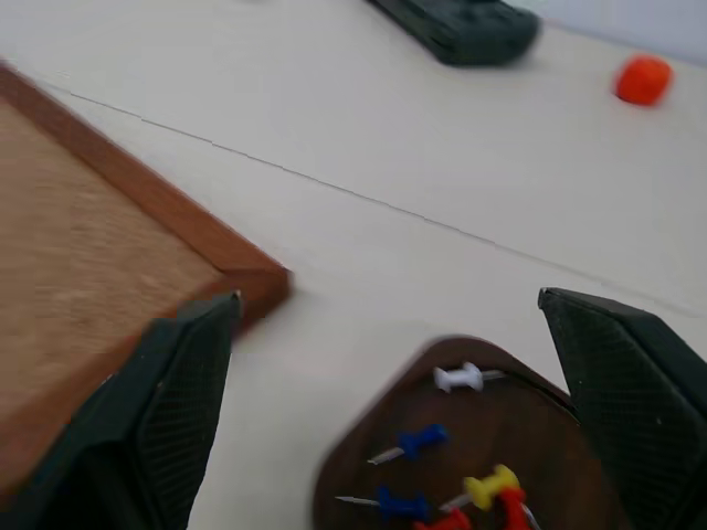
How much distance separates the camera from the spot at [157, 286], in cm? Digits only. 19.6
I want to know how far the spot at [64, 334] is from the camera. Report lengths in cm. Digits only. 17.7
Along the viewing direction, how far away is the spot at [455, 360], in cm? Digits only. 19.7
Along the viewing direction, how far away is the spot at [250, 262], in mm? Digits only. 207
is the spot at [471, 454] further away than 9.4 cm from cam yep
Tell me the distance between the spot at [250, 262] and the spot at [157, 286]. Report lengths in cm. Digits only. 4.3
